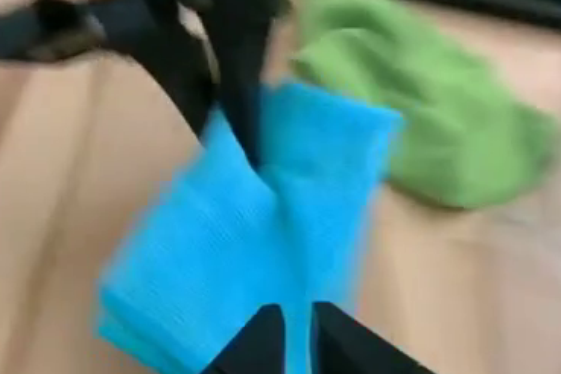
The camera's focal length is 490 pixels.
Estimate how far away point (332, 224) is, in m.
0.205
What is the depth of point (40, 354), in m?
0.223
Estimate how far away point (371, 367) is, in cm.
7.4
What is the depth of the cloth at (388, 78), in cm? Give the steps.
Actual size ≈ 22.1 cm
Opposite edges: (301, 1), (517, 192)
Size in pixels = √((517 - 301)² + (192 - 1)²) = 288 px
Distance = focal length · actual size / size in pixels = 490 · 22.1 / 288 = 37.6 cm
